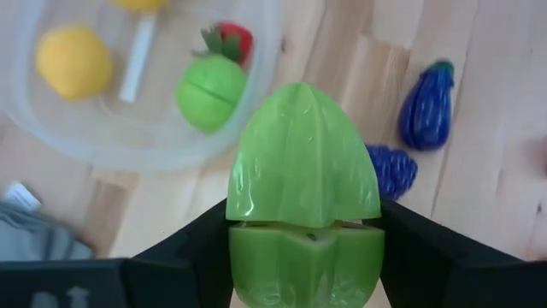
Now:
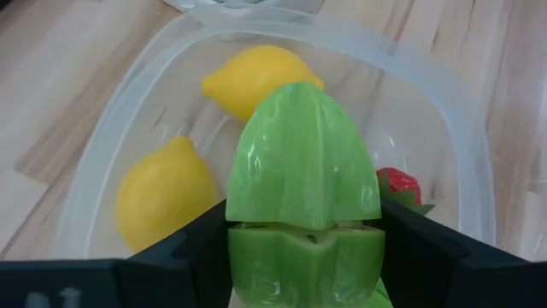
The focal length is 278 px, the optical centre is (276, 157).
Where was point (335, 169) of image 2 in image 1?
moved
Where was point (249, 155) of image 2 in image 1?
moved
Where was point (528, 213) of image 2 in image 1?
[359, 52]
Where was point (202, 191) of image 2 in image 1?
[92, 50]
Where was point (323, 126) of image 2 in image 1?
moved
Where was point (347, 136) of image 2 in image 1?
moved
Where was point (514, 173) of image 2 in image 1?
[351, 24]
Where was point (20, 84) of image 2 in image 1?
out of view
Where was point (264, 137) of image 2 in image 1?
moved
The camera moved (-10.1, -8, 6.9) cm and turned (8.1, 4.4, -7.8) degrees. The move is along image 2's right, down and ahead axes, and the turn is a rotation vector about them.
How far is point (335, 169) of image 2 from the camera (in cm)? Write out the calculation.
Match in image 1: it moved, so can't triangulate
Depth by eye ≈ 8.0 cm
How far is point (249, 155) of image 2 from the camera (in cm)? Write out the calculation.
Match in image 1: it moved, so can't triangulate
Depth by eye ≈ 8.3 cm
